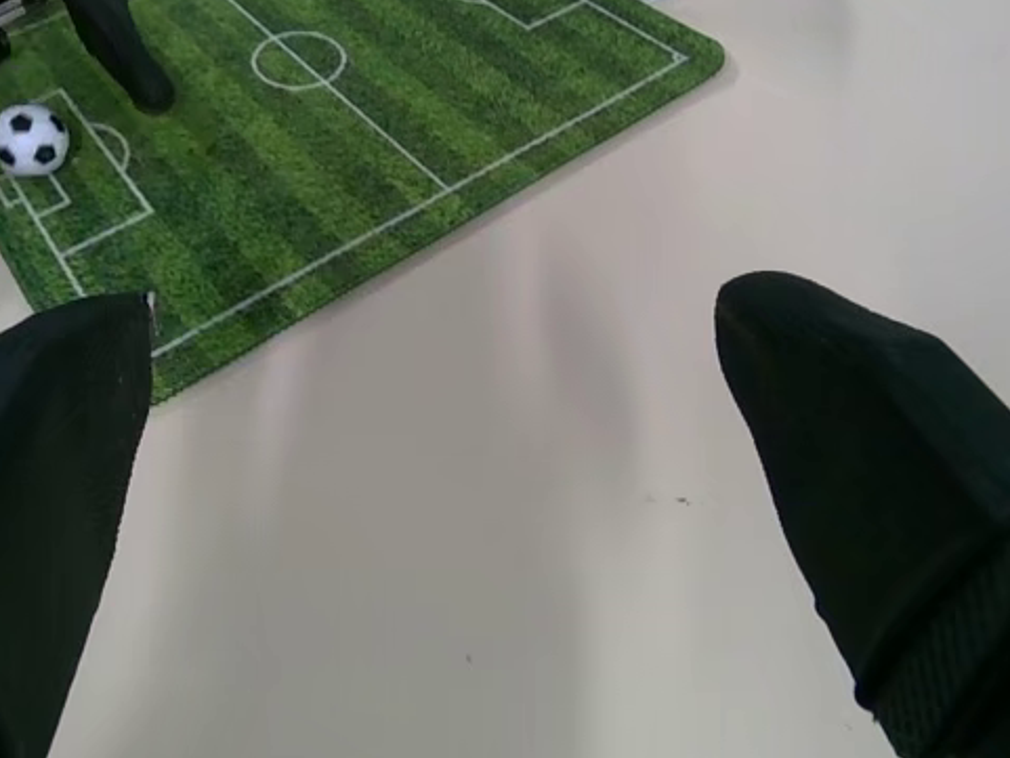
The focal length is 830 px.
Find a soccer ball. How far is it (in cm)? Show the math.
Position in the image: (28, 139)
Opposite edges: (29, 103), (29, 175)
Span in the image = 175 - 103 = 72 px
Actual span ≈ 2.2 cm
Distance = focal length * actual span / span in the image = 830 * 2.2 / 72 = 25.4 cm
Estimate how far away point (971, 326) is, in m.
0.205
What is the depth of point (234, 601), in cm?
17.2
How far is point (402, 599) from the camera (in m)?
0.170
